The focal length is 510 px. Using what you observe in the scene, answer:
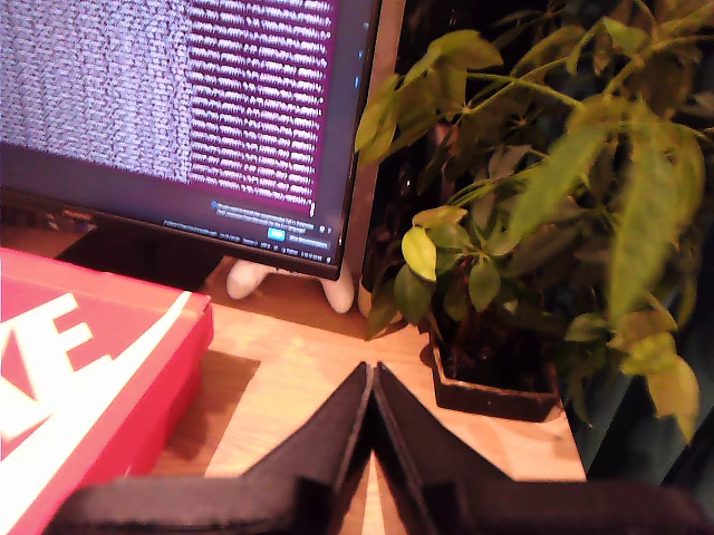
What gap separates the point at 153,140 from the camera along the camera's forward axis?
0.473 m

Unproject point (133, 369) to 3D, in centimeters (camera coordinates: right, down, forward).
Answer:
(-16.9, 7.5, 37.5)

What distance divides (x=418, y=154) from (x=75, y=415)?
39.3 centimetres

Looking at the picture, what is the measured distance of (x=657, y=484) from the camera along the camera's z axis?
2.307 feet

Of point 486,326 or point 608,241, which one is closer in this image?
point 608,241

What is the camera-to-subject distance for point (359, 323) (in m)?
0.625

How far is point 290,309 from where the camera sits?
0.629 meters

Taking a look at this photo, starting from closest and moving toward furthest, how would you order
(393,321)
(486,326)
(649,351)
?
1. (649,351)
2. (486,326)
3. (393,321)

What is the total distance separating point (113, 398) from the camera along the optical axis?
350 mm

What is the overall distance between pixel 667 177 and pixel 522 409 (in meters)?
0.325

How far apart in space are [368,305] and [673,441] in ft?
1.426

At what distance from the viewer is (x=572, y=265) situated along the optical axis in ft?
1.424

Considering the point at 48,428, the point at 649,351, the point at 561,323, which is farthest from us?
the point at 561,323

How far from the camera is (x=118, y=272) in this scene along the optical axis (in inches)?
24.94

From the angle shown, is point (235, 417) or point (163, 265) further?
point (163, 265)

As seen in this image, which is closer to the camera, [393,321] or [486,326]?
[486,326]

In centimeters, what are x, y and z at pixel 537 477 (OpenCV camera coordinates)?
(16.0, 19.5, 47.2)

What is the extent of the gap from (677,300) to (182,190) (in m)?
0.443

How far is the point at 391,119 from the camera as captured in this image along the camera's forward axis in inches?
18.19

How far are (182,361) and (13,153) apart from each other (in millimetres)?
294

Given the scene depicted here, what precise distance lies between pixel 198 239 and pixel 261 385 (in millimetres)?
162

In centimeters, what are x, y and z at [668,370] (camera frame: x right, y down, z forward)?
(23.1, 7.8, 38.7)

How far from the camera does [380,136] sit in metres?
0.459
